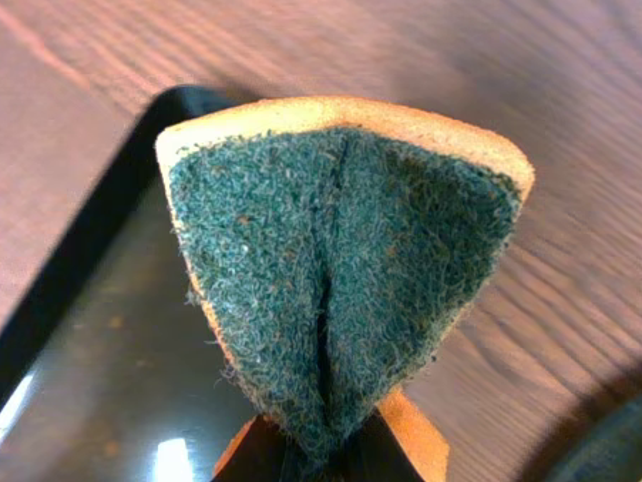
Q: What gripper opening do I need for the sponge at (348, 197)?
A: About 4.5 centimeters.
